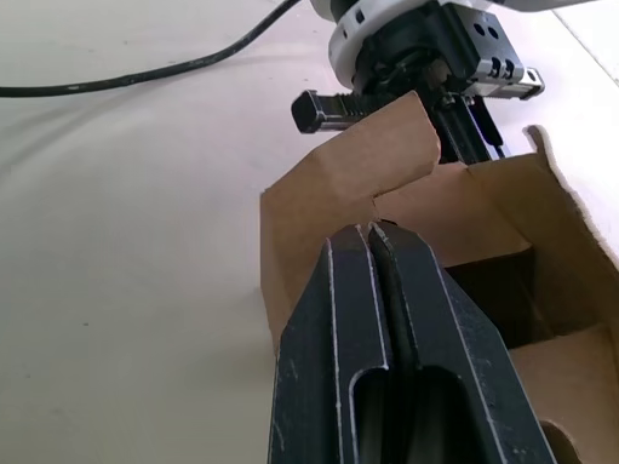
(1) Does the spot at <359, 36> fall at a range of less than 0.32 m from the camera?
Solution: yes
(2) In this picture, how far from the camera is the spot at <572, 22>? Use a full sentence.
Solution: The range from the camera to the spot at <572, 22> is 0.303 m.
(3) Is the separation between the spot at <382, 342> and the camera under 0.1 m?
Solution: yes
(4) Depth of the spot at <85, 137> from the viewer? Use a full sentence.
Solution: The distance from the camera to the spot at <85, 137> is 0.216 m.
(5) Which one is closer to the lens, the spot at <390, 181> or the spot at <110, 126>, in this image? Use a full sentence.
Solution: Between the spot at <390, 181> and the spot at <110, 126>, the lens is nearest to the spot at <390, 181>.
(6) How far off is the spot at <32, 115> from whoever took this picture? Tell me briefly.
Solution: The depth of the spot at <32, 115> is 0.220 m.
